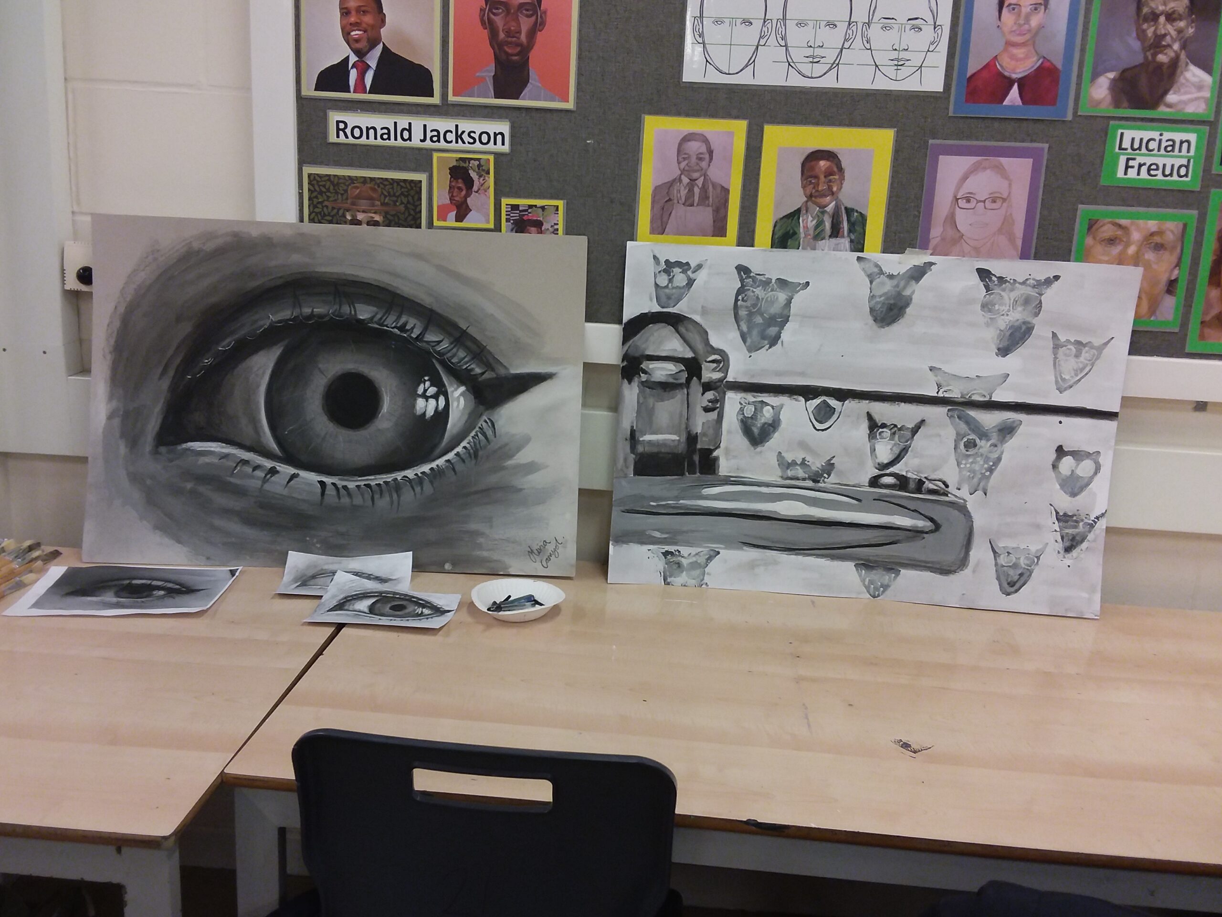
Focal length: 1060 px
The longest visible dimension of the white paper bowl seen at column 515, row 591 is fifteen centimetres.
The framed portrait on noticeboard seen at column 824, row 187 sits one hundred eighty-one centimetres from the camera.
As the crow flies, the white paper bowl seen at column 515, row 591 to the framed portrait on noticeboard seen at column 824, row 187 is eighty-six centimetres.
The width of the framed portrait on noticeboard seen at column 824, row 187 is twenty-four centimetres.
